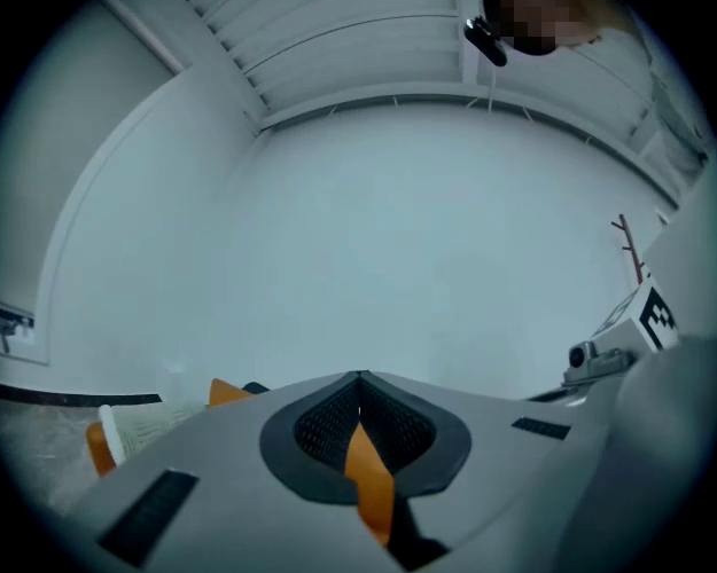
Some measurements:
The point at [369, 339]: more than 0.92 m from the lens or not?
no

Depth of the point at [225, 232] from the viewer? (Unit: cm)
~100.9 cm

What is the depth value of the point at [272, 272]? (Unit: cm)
~85.0 cm

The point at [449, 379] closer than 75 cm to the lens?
yes

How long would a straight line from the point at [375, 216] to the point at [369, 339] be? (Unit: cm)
~55.6 cm

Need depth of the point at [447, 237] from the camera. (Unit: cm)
~67.8 cm

